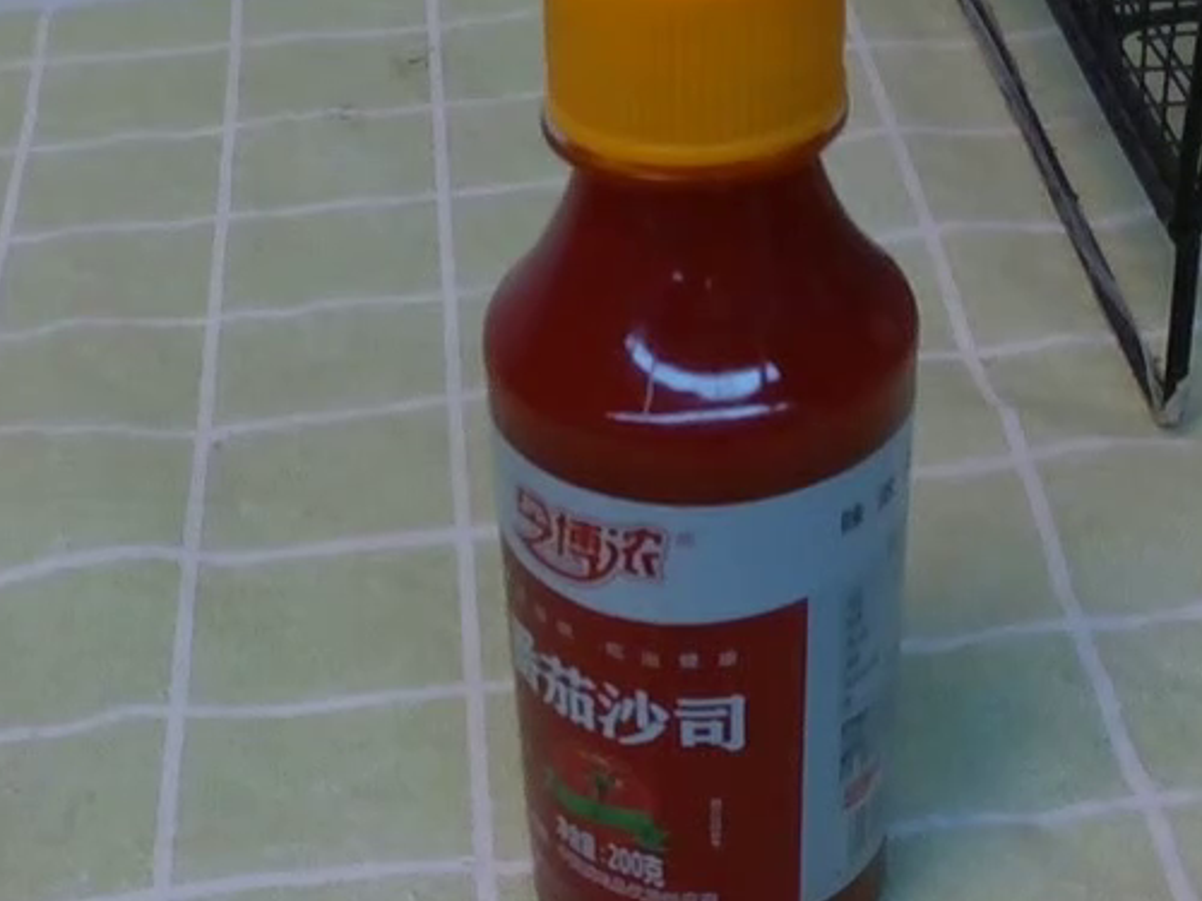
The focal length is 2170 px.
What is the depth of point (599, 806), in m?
0.274
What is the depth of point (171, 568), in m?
0.375
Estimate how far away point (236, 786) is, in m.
0.333
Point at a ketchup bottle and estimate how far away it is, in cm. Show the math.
Pixel: (703, 327)
Edge pixels: (491, 395), (912, 395)
Apparent size = 912 - 491 = 421 px
True size ≈ 4.7 cm
Depth = focal length × true size / apparent size = 2170 × 4.7 / 421 = 24.2 cm
